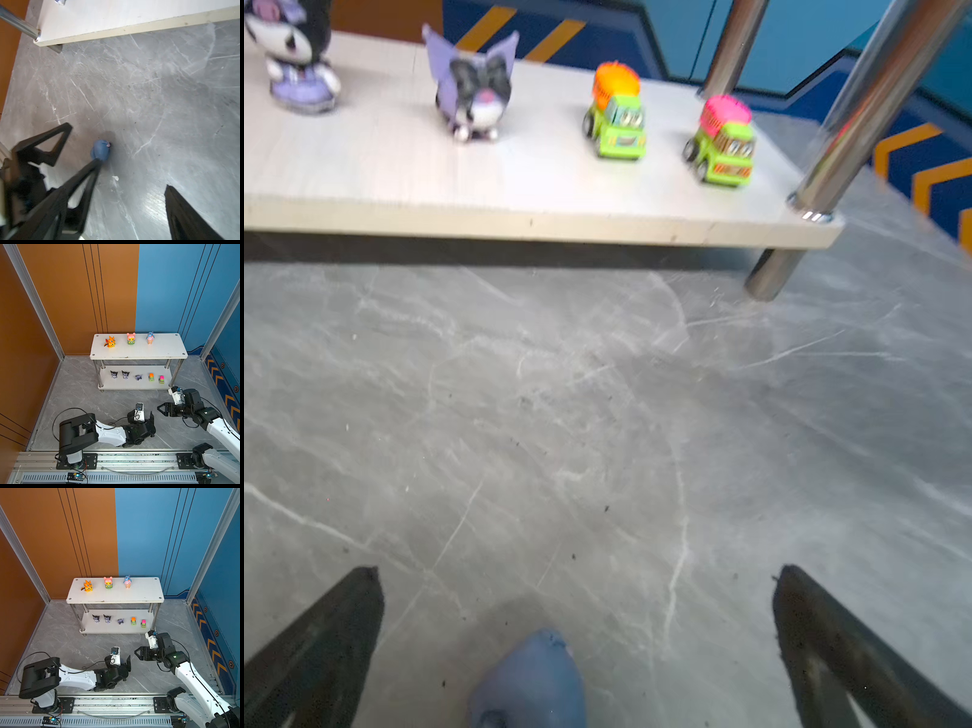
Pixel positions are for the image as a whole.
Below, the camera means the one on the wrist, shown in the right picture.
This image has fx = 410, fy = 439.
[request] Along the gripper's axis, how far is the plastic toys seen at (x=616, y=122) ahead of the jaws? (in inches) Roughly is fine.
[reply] 8 inches.
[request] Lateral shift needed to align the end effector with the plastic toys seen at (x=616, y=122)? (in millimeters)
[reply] Right 21 millimeters.
